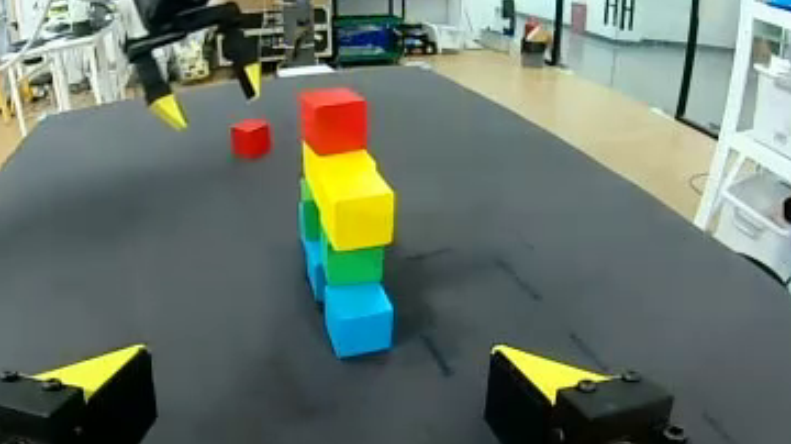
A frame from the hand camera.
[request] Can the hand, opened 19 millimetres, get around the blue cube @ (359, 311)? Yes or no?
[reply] no
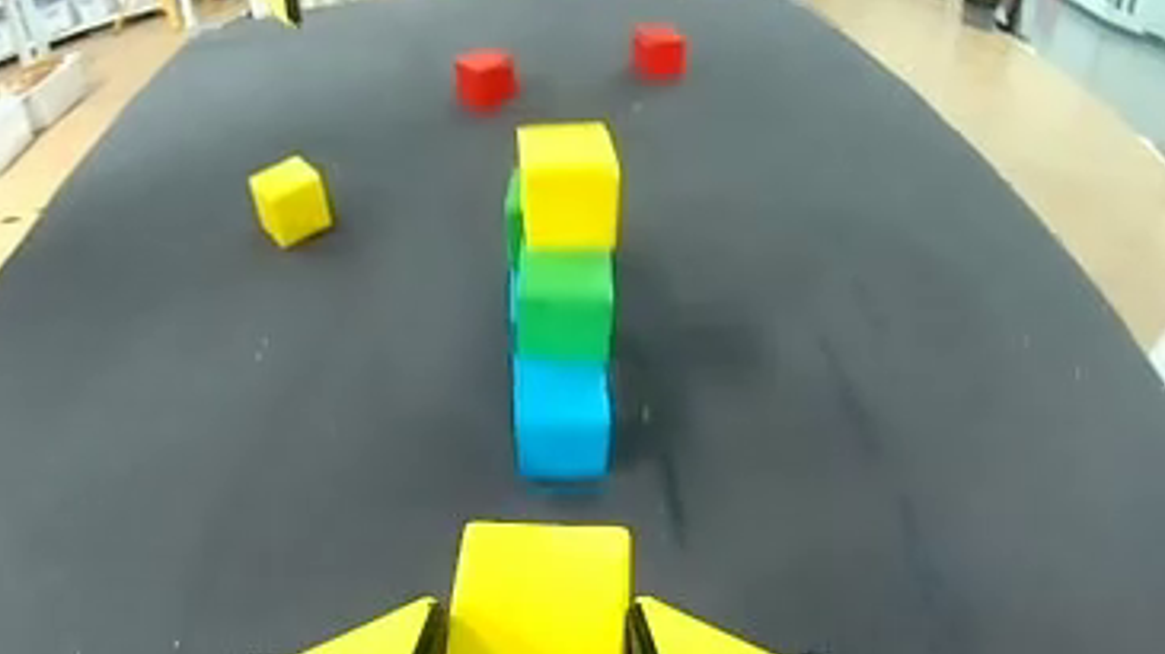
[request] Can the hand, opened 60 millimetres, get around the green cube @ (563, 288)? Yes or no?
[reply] yes
